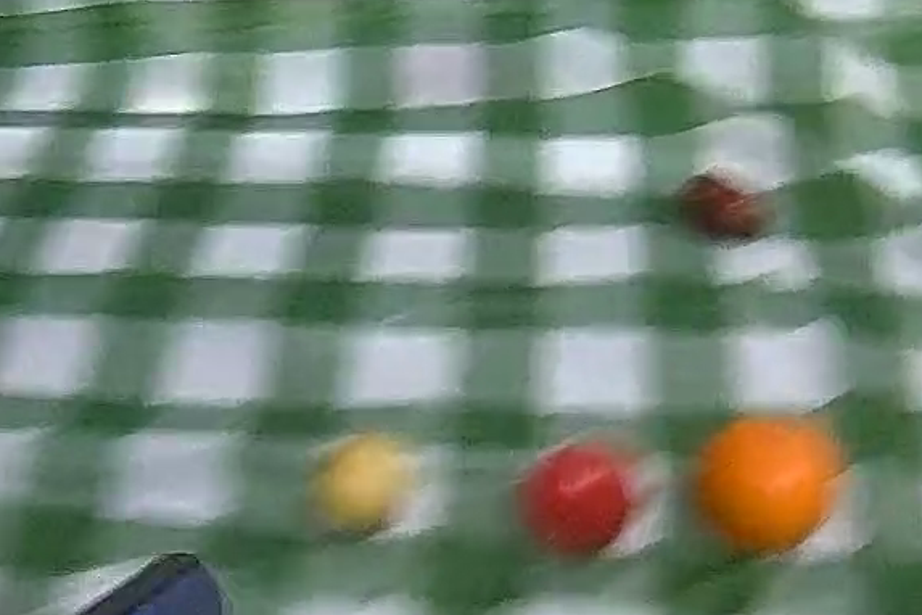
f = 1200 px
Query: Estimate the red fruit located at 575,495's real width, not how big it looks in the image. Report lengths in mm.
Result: About 30 mm, judging by the image.
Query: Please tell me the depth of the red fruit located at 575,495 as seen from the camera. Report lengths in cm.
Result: I'd estimate 30.6 cm.
